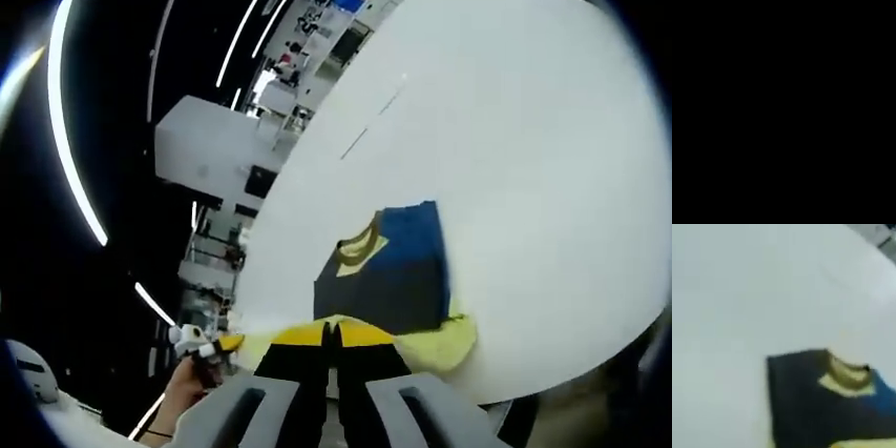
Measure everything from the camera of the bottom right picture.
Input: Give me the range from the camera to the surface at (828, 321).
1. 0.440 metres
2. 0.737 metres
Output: 1
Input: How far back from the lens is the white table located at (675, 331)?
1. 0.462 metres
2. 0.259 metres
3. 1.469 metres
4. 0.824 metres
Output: 2
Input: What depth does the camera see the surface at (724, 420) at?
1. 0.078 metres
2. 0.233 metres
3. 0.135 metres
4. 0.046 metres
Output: 2
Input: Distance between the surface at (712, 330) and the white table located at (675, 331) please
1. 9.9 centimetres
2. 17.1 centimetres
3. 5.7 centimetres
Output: 3
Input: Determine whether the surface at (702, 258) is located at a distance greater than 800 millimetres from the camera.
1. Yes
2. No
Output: 2
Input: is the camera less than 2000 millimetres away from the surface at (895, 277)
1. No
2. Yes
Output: 2
